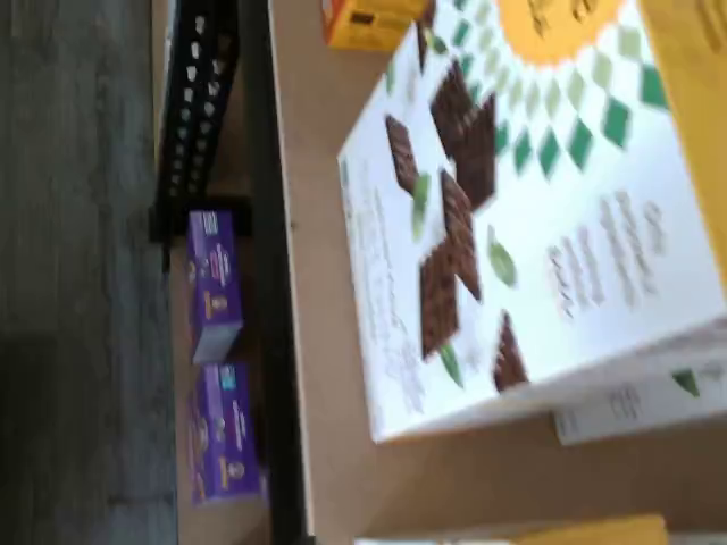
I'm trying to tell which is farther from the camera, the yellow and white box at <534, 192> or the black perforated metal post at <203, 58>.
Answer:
the black perforated metal post
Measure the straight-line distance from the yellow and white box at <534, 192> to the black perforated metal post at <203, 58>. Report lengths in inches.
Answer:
approximately 21.8 in
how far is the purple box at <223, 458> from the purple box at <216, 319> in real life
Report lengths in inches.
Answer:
approximately 5.9 in
